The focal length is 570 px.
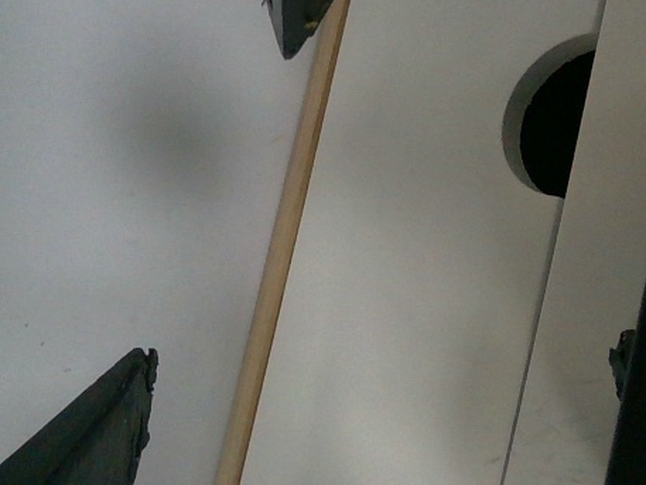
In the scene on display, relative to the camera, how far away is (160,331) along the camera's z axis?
0.207 m

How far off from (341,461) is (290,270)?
0.070 meters

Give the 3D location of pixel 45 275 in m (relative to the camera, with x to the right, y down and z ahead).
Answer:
(-0.090, 0.011, 0.180)

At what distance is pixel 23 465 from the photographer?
0.239 feet

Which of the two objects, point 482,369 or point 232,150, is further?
point 232,150

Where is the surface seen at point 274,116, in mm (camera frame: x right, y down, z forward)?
(-20, -51, 227)

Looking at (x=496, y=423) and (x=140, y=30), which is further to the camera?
(x=140, y=30)

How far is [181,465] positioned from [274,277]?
0.082 m

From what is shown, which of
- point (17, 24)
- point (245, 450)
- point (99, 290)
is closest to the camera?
point (17, 24)

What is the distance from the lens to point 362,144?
18.8cm

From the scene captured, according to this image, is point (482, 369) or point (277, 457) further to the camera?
point (277, 457)

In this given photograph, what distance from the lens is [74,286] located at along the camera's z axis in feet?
0.610

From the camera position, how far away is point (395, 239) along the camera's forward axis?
0.553ft

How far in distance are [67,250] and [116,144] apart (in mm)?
39

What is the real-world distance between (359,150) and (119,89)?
0.085m

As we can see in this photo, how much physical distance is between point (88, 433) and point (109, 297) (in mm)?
121

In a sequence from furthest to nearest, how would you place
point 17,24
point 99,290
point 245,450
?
point 245,450 > point 99,290 > point 17,24

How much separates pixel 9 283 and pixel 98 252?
2.9 cm

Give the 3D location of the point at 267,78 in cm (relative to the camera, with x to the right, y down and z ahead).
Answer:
(-2.2, -6.6, 22.4)

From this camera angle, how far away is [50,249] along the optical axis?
0.180 metres

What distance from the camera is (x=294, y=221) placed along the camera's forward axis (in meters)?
0.214

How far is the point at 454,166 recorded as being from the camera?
0.156 metres

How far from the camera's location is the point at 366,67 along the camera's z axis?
192mm
